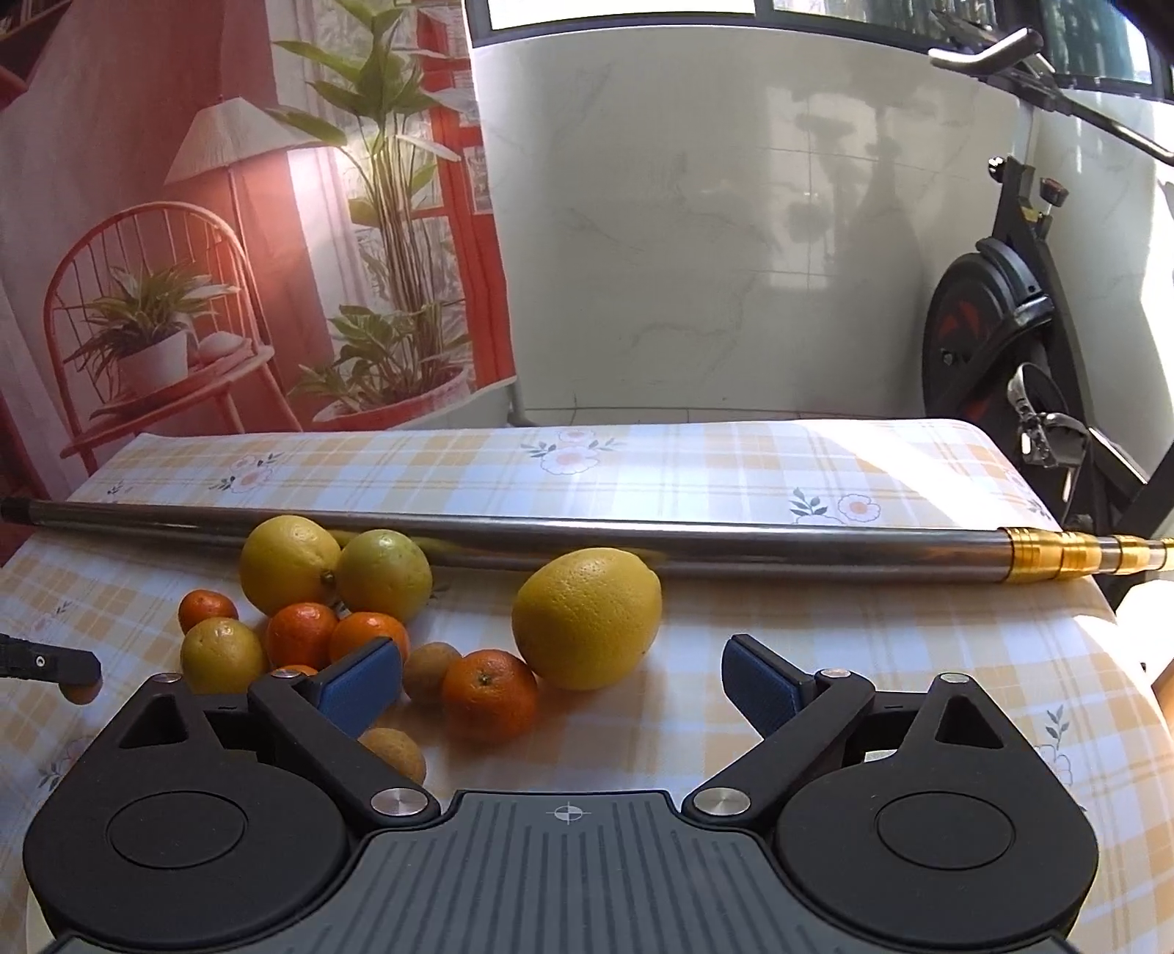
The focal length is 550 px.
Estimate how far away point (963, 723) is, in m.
0.07
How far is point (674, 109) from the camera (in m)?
0.93
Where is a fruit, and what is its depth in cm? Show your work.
Location: (588, 610)
Edges: (512, 618), (660, 618)
Size in the image = 660 - 512 = 148 px
Real size: about 5.6 cm
Distance from the camera = focal length * real size / size in the image = 550 * 5.6 / 148 = 20.8 cm
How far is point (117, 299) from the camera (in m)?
0.63
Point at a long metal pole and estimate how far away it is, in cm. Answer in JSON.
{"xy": [866, 555], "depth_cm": 22.7}
